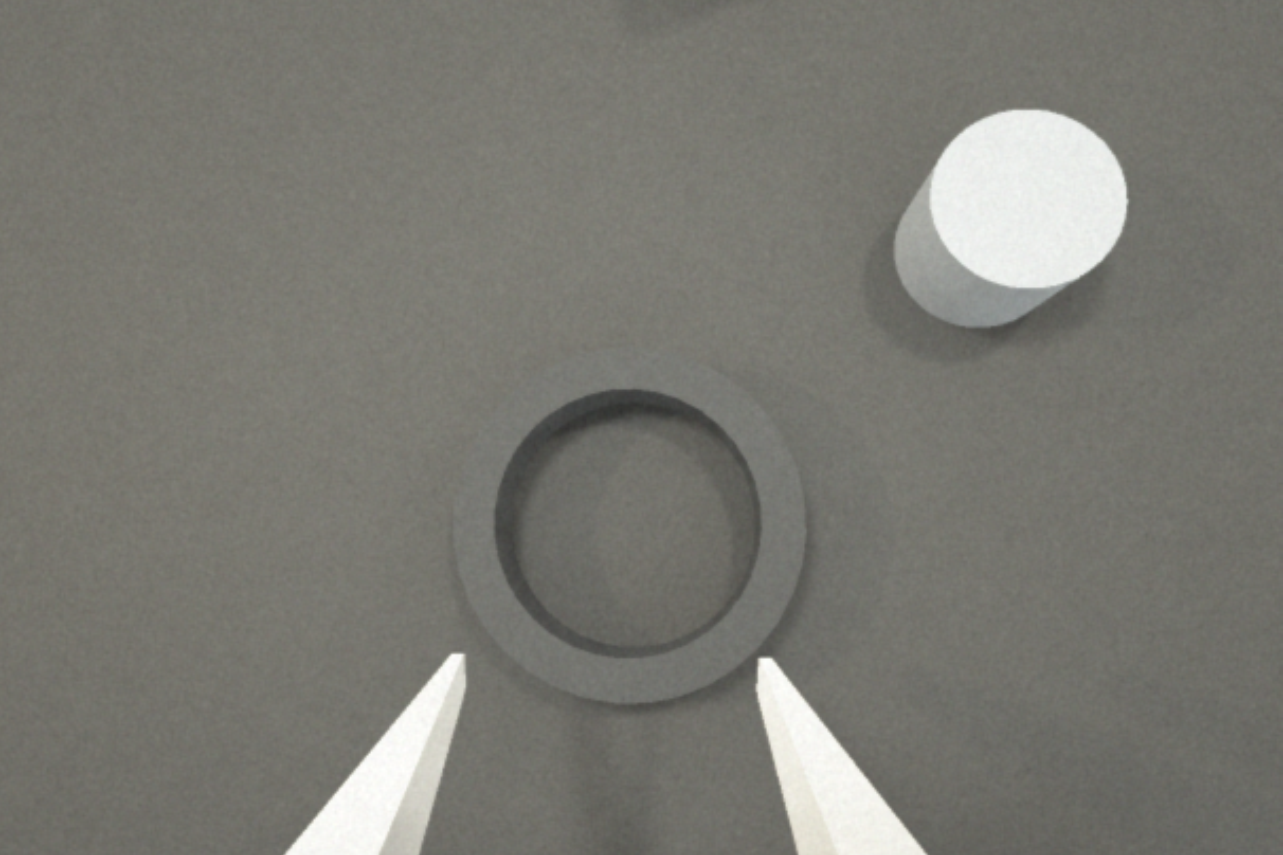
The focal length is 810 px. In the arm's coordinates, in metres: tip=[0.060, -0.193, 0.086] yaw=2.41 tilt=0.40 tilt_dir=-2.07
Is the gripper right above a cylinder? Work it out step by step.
Cylinder: pixel (1010, 219)
Going straight down, the gripper lands at: (638, 627)
Offset right in the picture ~ 0.100 m
Offset up in the picture ~ 0.112 m
Picture right, in the arm's axes = (cos(yaw), sin(yaw)) = (cos(2.41), sin(2.41)) = (-0.744, 0.668)
Picture up, in the arm's axes = (-sin(yaw), cos(yaw)) = (-0.668, -0.744)
Move = offset right * picture right + offset up * picture up = 0.100 * (-0.744, 0.668) + 0.112 * (-0.668, -0.744) = (-0.149, -0.017) m
Target = tip + move = (0.060, -0.193) + (-0.149, -0.017) = (-0.089, -0.210) m
Length of the move = sqrt((-0.149)**2 + (-0.017)**2) = 0.150 m
Lined up (within 0.02 m)? 0.150 >= 0.02, so no
